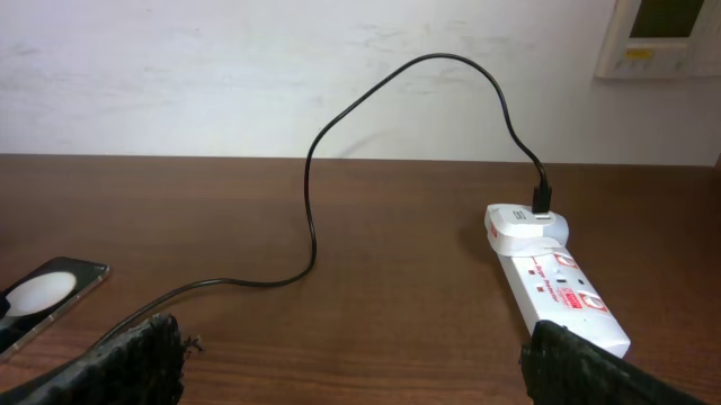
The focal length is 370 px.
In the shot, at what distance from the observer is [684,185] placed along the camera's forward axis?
546 mm

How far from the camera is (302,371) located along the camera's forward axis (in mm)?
274

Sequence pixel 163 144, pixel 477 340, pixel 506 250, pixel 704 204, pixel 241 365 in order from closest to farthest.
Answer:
pixel 241 365 → pixel 477 340 → pixel 506 250 → pixel 704 204 → pixel 163 144

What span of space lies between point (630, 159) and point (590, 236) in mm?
277

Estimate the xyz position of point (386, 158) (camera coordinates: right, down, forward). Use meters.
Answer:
(0.051, -0.074, 0.626)

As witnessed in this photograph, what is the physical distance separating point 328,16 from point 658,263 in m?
0.509

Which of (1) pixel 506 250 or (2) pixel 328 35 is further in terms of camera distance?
(2) pixel 328 35

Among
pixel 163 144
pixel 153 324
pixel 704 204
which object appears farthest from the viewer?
pixel 163 144

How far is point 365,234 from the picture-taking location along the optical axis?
0.433m

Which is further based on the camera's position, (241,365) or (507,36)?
(507,36)

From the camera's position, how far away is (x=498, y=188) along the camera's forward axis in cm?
53.4

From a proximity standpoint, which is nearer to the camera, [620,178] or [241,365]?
[241,365]

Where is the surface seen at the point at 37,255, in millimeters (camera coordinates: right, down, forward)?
(-349, 60, 396)

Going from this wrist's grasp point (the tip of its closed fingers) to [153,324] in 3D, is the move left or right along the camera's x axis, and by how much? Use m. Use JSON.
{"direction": "left", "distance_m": 0.047}

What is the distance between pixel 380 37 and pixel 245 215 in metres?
0.319

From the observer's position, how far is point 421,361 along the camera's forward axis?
11.13 inches

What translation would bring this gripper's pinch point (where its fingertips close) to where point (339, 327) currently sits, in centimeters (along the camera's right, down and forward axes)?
(-1.5, 7.3, 21.7)

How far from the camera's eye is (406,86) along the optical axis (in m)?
0.565

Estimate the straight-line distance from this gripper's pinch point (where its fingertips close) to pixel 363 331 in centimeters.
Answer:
22.7

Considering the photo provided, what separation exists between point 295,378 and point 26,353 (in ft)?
0.715

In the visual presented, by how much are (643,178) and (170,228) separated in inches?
27.09

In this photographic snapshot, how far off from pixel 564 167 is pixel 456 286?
376 mm

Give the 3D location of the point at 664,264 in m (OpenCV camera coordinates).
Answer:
(0.326, 0.068, 0.384)

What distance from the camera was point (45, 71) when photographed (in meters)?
0.577

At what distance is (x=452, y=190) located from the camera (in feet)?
1.740

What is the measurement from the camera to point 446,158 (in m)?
0.621

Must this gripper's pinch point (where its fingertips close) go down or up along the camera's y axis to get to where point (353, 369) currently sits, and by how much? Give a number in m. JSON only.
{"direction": "down", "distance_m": 0.093}
